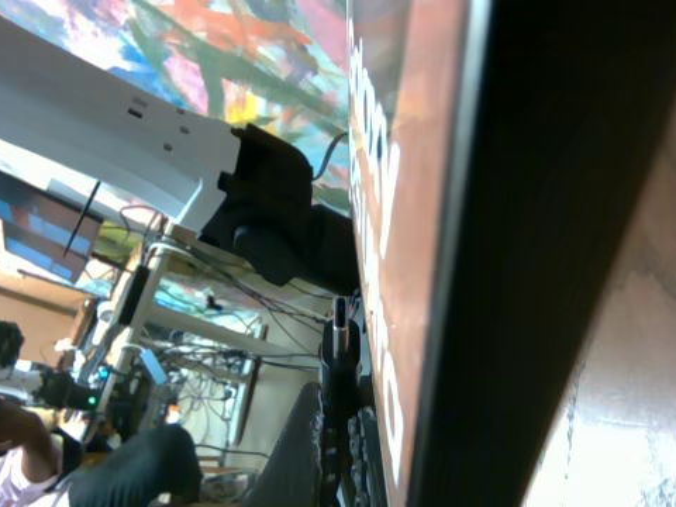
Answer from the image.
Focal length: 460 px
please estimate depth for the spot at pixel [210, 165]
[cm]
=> Around 29.0 centimeters.
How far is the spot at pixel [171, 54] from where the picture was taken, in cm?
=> Roughly 102.7 centimeters.
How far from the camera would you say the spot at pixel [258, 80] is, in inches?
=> 41.7 inches from the camera.
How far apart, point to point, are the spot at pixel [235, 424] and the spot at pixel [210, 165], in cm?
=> Roughly 239.9 centimeters in a straight line.
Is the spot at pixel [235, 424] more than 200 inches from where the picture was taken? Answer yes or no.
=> no
